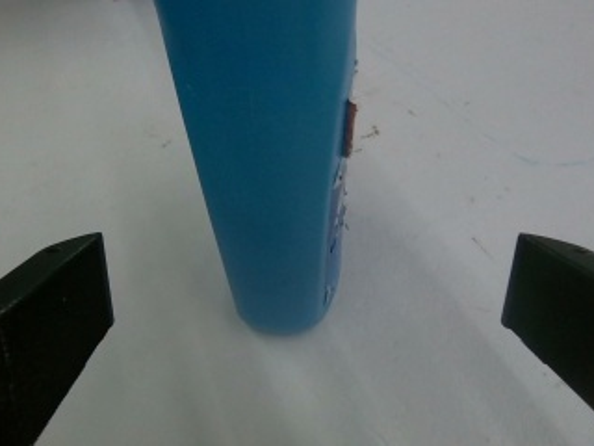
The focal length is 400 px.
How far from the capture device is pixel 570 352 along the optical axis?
80 millimetres

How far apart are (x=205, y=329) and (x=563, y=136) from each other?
240mm

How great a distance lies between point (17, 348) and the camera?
0.06 m

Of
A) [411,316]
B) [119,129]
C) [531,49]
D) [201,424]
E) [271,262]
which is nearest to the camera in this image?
[271,262]

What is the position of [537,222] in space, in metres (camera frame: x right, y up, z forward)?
(0.124, 0.000, 0.218)

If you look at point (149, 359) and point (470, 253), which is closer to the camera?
point (149, 359)

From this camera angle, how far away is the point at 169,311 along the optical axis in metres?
0.19

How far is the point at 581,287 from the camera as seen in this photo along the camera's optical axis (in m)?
0.08

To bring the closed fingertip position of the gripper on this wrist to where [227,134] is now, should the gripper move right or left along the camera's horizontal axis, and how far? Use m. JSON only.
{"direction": "left", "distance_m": 0.018}

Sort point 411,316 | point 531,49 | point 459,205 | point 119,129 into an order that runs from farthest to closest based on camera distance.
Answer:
1. point 531,49
2. point 119,129
3. point 459,205
4. point 411,316

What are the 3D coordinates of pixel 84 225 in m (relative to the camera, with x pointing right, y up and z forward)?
(-0.120, -0.002, 0.218)

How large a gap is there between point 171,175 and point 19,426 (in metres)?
0.19

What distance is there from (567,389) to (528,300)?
10.7 cm

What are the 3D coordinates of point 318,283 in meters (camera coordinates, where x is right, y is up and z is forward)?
(0.008, -0.023, 0.156)

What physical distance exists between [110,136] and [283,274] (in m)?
0.19

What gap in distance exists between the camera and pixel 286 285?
0.485 feet

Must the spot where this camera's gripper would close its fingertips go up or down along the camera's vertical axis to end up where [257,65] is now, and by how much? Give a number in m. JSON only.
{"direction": "up", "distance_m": 0.040}

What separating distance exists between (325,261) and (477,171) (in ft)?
0.45

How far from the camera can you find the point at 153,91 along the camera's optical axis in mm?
292

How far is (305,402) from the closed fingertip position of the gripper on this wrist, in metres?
0.08

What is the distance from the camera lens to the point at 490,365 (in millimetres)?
173

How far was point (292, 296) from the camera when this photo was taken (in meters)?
0.15

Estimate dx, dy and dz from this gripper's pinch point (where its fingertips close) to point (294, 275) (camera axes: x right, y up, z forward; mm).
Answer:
(-2, -12, 32)

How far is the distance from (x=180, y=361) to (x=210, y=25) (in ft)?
0.46

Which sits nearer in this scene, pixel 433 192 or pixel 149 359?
pixel 149 359

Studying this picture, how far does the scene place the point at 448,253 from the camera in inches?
8.13

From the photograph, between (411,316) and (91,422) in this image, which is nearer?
(91,422)
